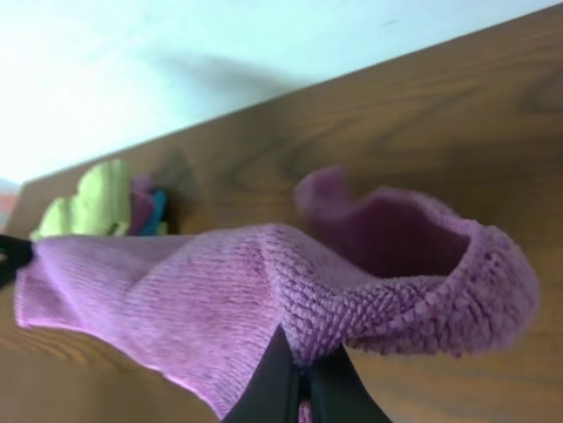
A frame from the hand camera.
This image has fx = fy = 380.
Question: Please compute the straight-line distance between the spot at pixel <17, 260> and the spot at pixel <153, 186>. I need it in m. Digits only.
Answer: 0.36

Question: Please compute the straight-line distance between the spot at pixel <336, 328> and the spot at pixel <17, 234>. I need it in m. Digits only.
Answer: 0.99

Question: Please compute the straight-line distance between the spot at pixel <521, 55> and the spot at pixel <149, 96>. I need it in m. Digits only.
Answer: 0.47

